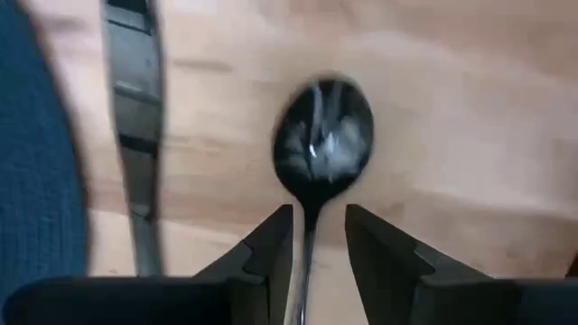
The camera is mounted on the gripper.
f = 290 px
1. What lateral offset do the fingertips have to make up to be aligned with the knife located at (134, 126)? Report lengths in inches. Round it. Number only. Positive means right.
-3
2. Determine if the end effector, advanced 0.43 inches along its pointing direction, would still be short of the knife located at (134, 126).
Yep
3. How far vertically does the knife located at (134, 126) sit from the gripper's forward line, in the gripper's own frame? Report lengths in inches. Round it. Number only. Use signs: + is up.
1
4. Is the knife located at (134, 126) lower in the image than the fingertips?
Nope
